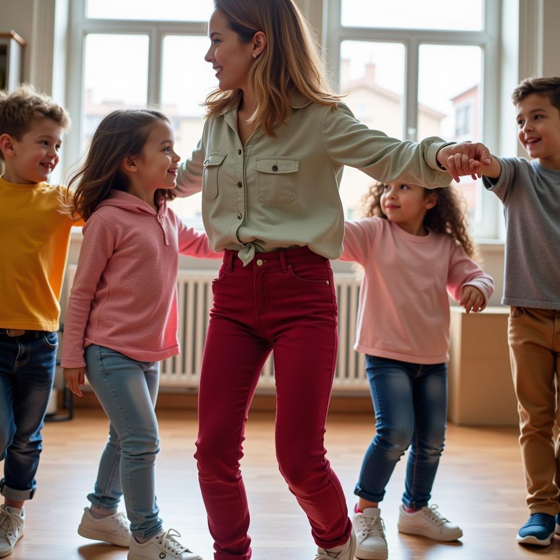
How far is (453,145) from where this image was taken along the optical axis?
1264 millimetres

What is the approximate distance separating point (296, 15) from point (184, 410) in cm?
258

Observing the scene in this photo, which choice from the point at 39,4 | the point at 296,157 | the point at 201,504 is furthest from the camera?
the point at 39,4

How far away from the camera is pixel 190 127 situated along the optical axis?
4028mm

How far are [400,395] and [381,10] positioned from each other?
301 cm

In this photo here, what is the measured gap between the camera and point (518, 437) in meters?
3.17

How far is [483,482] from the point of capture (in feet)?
7.88

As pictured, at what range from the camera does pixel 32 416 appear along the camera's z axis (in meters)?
1.73

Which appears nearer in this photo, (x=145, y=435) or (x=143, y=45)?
(x=145, y=435)

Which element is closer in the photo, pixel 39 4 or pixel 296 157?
pixel 296 157

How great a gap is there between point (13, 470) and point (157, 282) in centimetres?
64

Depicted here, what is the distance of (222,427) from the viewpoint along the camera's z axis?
138cm

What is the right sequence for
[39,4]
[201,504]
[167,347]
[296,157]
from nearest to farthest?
1. [296,157]
2. [167,347]
3. [201,504]
4. [39,4]

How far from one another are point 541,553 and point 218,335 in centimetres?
107

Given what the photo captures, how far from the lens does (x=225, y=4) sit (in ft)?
4.62

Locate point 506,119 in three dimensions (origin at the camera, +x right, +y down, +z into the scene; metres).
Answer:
(1.35, -0.96, 3.92)

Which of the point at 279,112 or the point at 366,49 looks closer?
the point at 279,112

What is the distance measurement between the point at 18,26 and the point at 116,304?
2645 mm

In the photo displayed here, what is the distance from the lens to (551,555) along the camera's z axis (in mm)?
1739

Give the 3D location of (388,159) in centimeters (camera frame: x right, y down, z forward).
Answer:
(22, -24, 131)

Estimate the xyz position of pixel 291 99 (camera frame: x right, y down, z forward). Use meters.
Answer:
(0.02, -0.39, 1.41)

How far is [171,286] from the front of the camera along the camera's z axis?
5.71 feet

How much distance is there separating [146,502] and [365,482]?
0.60m
